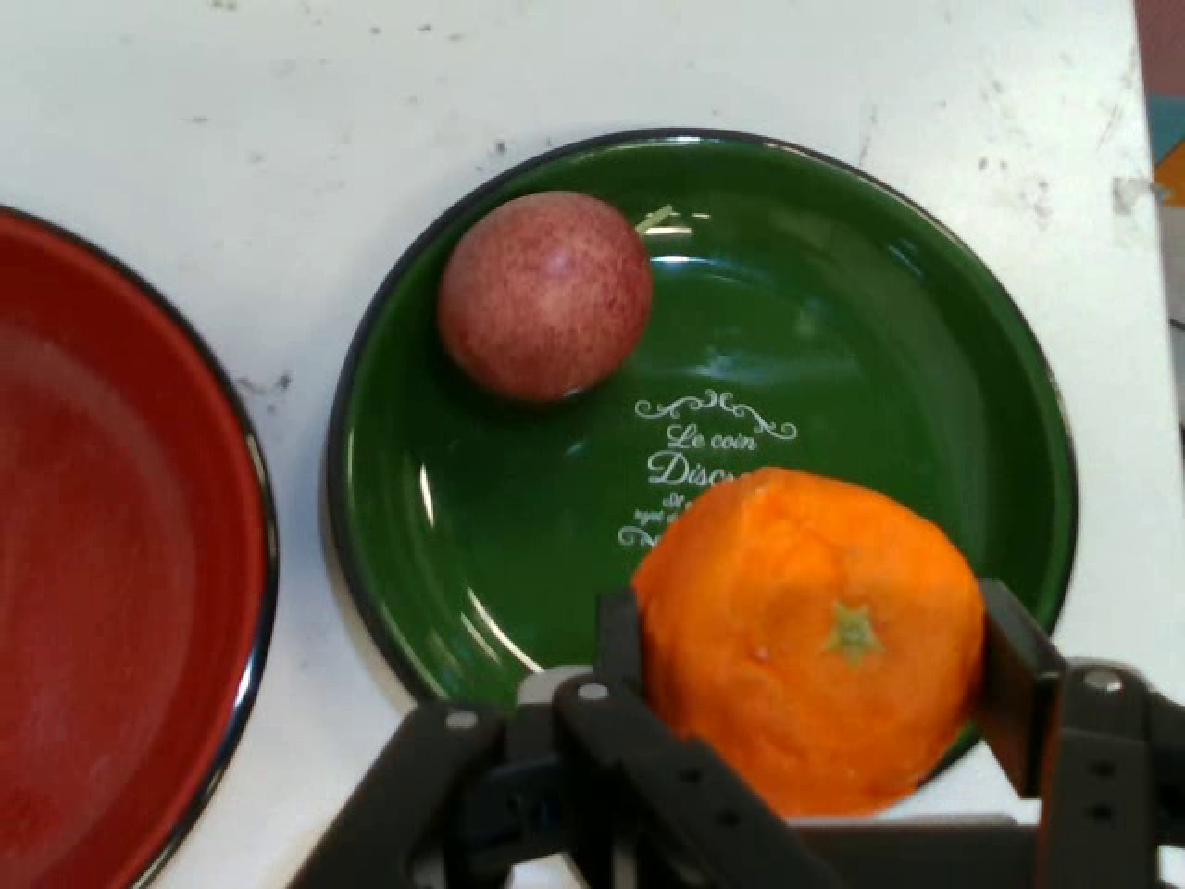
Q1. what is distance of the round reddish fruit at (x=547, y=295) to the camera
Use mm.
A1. 317mm

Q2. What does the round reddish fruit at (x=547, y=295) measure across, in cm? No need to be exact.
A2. 6cm

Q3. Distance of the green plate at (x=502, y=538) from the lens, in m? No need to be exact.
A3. 0.35m

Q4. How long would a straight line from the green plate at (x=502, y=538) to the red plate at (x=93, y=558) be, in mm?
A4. 119mm

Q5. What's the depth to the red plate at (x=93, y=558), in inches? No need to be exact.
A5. 13in

